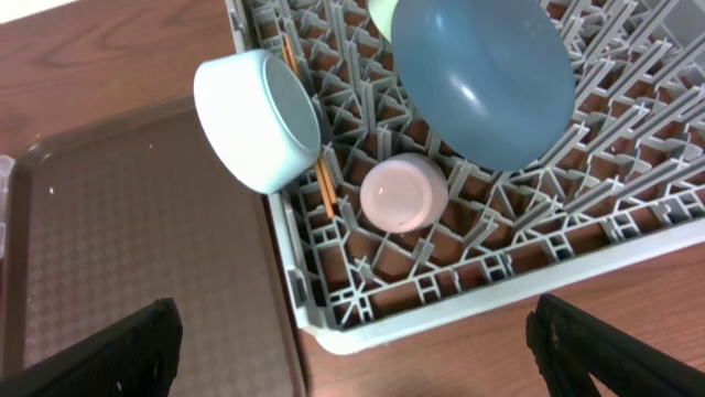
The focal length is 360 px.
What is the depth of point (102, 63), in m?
0.503
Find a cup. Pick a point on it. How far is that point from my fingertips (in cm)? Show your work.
Where the fingertips would meet: pixel (348, 327), depth ~ 9.5 cm
Cup: pixel (258, 119), depth ~ 25.1 cm
Forward = object depth - fingertip depth = 25.1 - 9.5 = 15.6 cm
Right of the fingertips ~ -6.3 cm
Down from the fingertips ~ -8.9 cm
Straight-line distance = sqrt(forward**2 + right**2 + down**2) = sqrt(15.6**2 + (-6.3)**2 + (-8.9)**2) = 19.0 cm
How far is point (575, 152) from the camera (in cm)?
37.4
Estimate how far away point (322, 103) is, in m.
0.420
